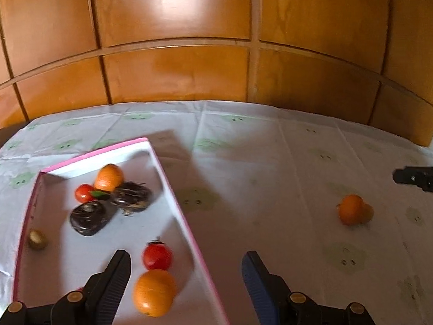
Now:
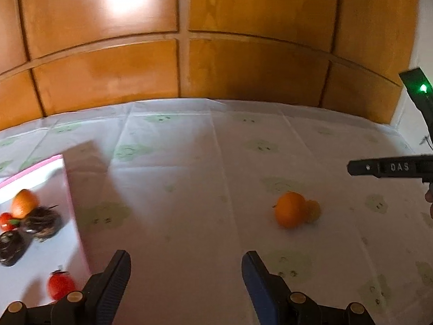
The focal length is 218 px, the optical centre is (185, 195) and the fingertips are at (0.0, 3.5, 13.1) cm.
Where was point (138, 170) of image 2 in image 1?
[221, 162]
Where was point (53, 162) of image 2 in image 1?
[137, 143]
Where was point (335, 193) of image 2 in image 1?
[382, 203]
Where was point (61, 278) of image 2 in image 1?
[161, 248]
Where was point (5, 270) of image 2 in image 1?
[82, 240]
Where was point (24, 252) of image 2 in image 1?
[106, 223]
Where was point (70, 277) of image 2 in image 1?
[169, 248]
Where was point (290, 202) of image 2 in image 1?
[353, 203]
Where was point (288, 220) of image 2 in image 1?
[351, 218]
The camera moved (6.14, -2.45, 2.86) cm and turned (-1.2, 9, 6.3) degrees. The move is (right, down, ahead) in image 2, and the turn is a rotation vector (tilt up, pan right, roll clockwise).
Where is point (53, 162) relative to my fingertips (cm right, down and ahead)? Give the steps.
In image 1: (137, 143)
Lens distortion: too large to triangulate
Depth by eye ≈ 27.0 cm
Right of the camera ≈ -19.2 cm
Down from the camera ≈ -4.9 cm
Offset = (right, down, depth) − fingertips = (-19.2, -4.9, 27.0) − (0.0, 3.5, 13.1) = (-19.2, -8.4, 13.9) cm
Would the fingertips close on that exact spot? no
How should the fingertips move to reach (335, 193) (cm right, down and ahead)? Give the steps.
In image 1: (382, 203)
Lens distortion: too large to triangulate
Depth by eye ≈ 26.7 cm
Right of the camera ≈ 22.2 cm
Down from the camera ≈ -0.4 cm
Offset = (right, down, depth) − fingertips = (22.2, -0.4, 26.7) − (0.0, 3.5, 13.1) = (22.2, -3.9, 13.6) cm
Would the fingertips close on that exact spot? no
